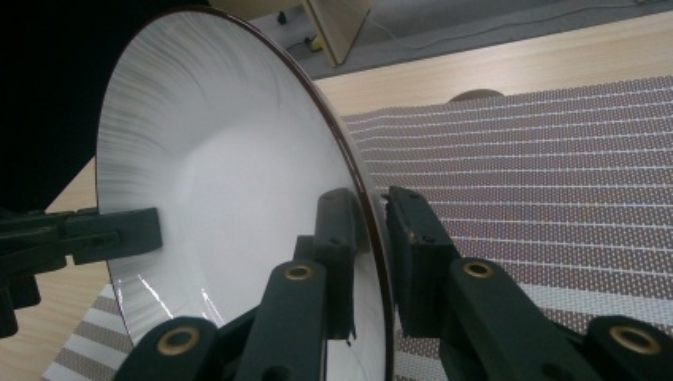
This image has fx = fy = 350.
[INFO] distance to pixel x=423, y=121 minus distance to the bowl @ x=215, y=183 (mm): 98
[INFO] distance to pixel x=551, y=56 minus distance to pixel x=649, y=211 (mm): 98
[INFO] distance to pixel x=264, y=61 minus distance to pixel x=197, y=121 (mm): -49
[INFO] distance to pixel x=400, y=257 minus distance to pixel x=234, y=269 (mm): -108
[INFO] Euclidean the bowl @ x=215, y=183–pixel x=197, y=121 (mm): 34
